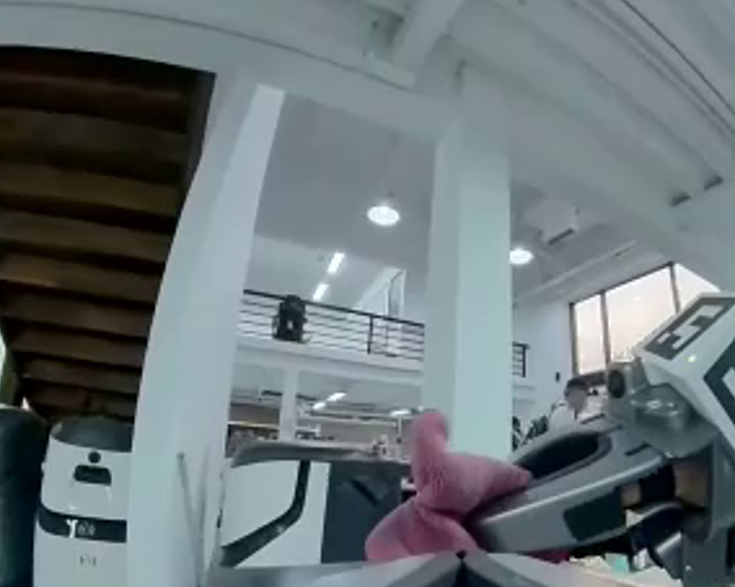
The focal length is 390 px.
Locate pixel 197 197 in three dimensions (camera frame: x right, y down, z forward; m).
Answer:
(-0.576, -0.331, 1.338)

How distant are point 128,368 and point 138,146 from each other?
152.6 centimetres

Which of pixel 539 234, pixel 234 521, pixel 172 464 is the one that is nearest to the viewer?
pixel 172 464

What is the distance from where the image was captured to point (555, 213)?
18.804 feet

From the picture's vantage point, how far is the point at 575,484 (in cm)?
15.3

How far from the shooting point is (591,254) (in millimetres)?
6423

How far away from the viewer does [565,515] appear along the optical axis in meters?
0.147

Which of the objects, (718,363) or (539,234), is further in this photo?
(539,234)

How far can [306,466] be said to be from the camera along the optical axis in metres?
1.366

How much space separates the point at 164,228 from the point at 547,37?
82.76 inches

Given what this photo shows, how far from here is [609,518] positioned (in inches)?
5.59

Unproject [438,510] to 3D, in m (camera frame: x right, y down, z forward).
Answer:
(0.031, 0.102, 0.164)

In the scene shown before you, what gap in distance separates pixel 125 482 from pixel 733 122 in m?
3.343

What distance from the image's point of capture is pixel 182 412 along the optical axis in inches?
48.92

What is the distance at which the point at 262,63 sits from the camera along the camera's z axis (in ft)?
4.847

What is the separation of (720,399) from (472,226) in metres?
1.272

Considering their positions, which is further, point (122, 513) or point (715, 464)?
point (122, 513)

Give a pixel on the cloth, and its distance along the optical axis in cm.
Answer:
(433, 497), 16.2 cm
